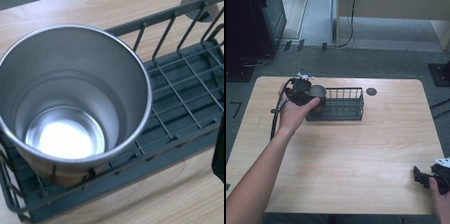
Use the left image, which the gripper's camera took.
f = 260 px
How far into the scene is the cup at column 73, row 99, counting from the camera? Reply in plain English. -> From the viewpoint of this photo, the cup at column 73, row 99 is 7.1 inches away.
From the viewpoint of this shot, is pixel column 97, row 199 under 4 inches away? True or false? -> false
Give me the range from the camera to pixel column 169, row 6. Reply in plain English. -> The picture puts pixel column 169, row 6 at a depth of 13.9 inches.
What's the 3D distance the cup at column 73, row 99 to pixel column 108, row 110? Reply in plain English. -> distance from the cup at column 73, row 99 to pixel column 108, row 110 is roughly 1.1 inches
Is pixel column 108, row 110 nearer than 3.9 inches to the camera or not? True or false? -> false
